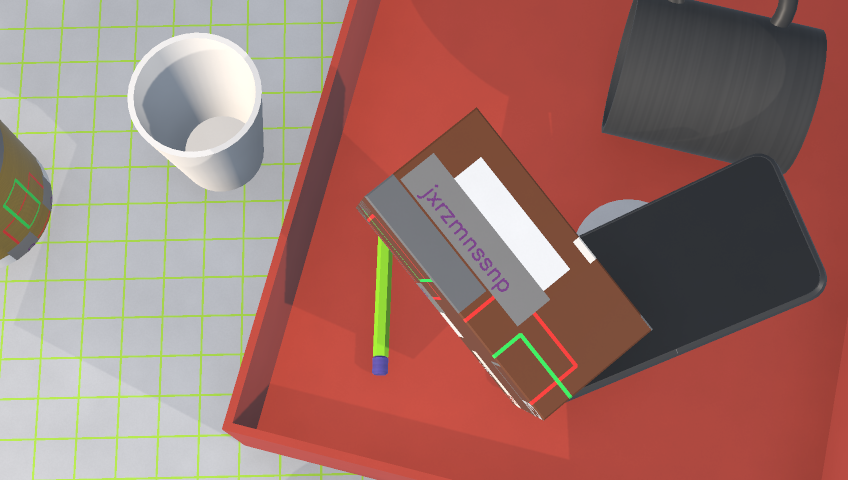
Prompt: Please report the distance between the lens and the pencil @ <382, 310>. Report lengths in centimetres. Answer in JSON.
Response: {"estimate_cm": 63.6}

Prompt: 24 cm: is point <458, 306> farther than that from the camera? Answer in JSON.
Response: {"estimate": true}

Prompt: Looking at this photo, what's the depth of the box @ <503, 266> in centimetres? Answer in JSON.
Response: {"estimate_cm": 52.3}

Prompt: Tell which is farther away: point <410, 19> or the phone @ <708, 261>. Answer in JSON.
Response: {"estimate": "point <410, 19>"}

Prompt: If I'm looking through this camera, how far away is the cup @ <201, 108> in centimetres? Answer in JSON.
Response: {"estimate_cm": 65.9}

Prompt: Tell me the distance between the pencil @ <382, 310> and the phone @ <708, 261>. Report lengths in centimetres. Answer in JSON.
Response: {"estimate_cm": 17.2}

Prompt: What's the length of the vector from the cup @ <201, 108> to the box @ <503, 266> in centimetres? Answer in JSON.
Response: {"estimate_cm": 22.5}

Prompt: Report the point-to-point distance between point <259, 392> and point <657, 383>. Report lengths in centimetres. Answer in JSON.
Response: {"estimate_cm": 20.9}

